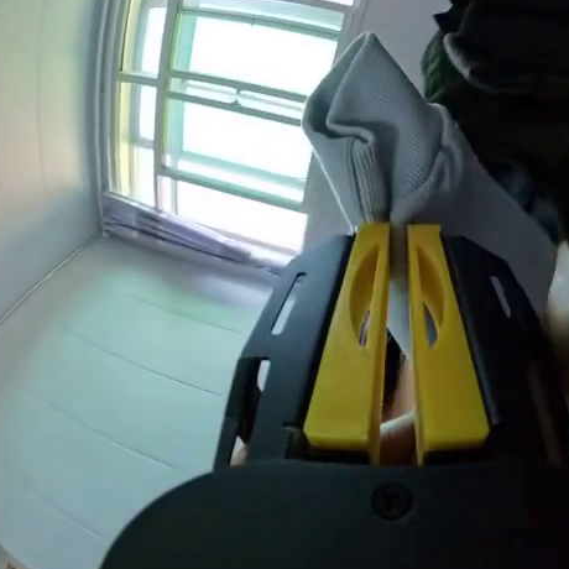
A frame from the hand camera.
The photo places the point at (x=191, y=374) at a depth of 2.25 m.
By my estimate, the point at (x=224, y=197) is 2.83 m from the camera.
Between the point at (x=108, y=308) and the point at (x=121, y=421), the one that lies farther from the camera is the point at (x=108, y=308).
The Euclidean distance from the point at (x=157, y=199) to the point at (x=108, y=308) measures 0.99 m.
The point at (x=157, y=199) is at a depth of 2.92 m.
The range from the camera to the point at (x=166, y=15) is 1.95 m.
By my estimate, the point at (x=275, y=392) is 0.07 m from the camera.
